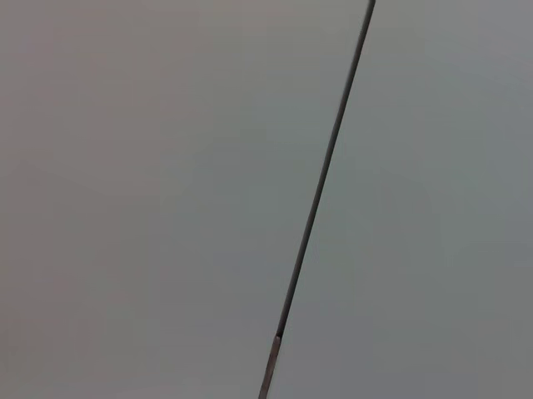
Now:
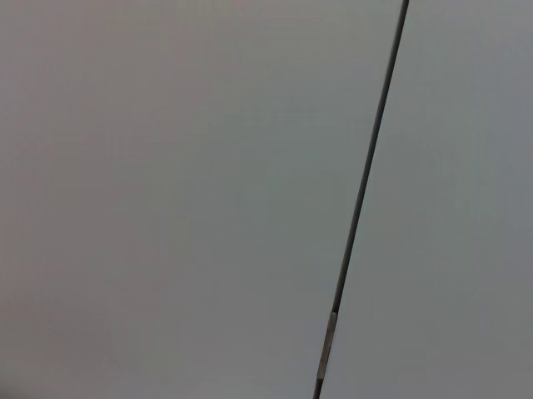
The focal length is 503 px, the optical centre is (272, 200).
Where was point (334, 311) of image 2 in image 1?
[278, 335]
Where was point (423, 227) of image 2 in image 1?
[370, 255]
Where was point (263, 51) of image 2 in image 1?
[220, 67]
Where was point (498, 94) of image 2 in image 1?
[449, 126]
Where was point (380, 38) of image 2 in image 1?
[336, 62]
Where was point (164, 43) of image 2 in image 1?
[119, 51]
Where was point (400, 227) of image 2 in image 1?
[348, 253]
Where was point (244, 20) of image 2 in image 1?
[202, 33]
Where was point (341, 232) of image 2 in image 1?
[289, 255]
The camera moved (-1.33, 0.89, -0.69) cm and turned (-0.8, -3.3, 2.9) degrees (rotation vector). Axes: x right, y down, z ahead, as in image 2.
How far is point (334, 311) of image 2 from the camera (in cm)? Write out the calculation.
Match in image 1: (278, 335)
Lens distortion: small
Corrected for the turn = (278, 335) rotated by (0.8, 3.3, -2.9) degrees = (314, 327)
Shift in x = 314 − 334 = -20 px
Pixels from centre = 314 − 272 = 42 px
Depth = (focal length × move right − pixels from centre × move ahead) ÷ shift = (503 × (-1.33) − 42 × (-0.69)) ÷ (-20) = (-668.99 − (-28.98)) ÷ (-20) = -640.01 ÷ (-20) = 32.0 cm
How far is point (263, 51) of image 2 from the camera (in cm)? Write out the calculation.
Match in image 1: (220, 67)
Lens distortion: small
Corrected for the turn = (220, 67) rotated by (0.8, 3.3, -2.9) degrees = (242, 62)
Shift in x = 242 − 263 = -21 px
Pixels from centre = 242 − 272 = -30 px
Depth = (focal length × move right − pixels from centre × move ahead) ÷ shift = (503 × (-1.33) − (-30) × (-0.69)) ÷ (-21) = (-668.99 − 20.7) ÷ (-21) = -689.69 ÷ (-21) = 32.8 cm
